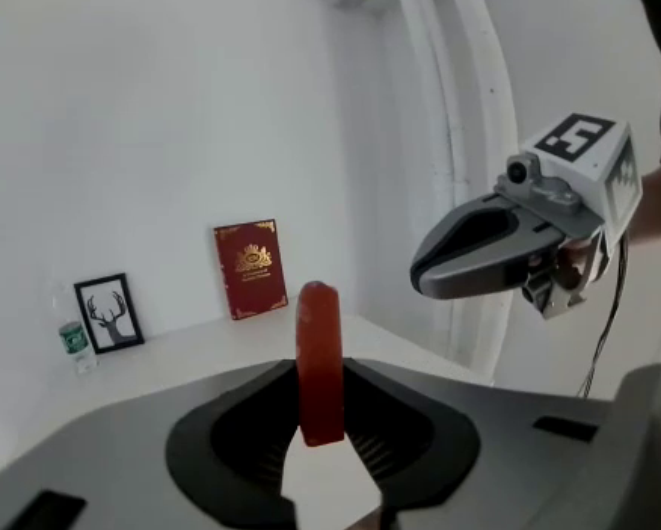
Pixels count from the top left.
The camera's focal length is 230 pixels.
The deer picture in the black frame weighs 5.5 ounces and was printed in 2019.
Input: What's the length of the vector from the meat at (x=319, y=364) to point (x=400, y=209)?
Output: About 98.2 cm.
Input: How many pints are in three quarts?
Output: There are six pints in three quarts.
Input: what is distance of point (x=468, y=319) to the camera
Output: About 68.6 cm.
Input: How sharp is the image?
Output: The image is a little soft and blurry, with fine details hard to make out.
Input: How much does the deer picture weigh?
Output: The deer picture weighs 5.5 ounces.
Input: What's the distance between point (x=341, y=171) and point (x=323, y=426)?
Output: About 80.7 cm.
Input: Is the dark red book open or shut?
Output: Shut
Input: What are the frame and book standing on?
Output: A plain white surface
